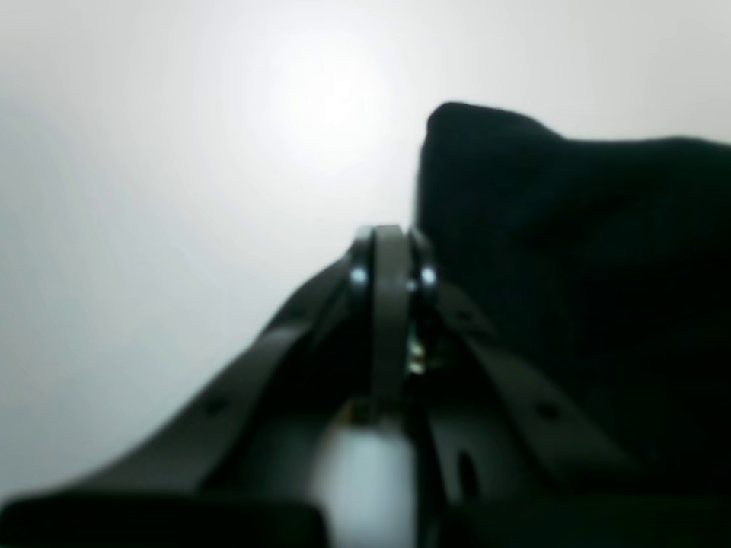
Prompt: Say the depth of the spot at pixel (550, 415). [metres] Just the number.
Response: 0.062

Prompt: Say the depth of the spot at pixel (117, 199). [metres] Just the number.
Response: 0.119

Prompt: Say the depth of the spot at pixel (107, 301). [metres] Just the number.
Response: 0.117

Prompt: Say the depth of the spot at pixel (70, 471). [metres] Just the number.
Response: 0.114

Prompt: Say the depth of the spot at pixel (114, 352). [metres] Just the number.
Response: 0.116

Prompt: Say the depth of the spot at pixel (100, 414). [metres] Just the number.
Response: 0.115

